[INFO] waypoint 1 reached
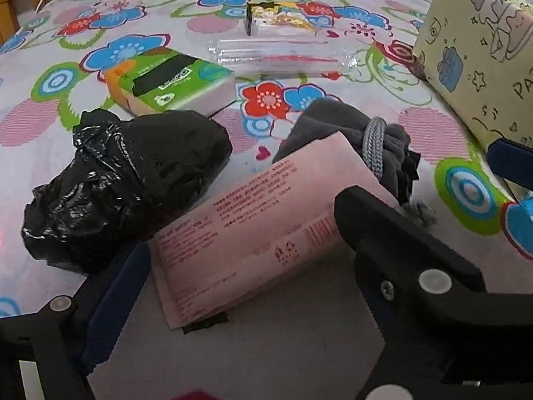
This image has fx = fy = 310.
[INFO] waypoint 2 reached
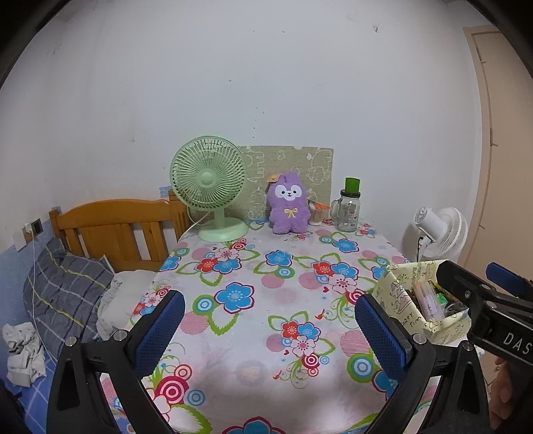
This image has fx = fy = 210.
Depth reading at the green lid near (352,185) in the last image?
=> 63.3 cm
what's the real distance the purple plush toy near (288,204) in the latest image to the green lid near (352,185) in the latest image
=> 22.6 cm
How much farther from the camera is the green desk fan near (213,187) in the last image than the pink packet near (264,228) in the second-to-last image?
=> 41.9 cm
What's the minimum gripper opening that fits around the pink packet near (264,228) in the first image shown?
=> 3.5 cm
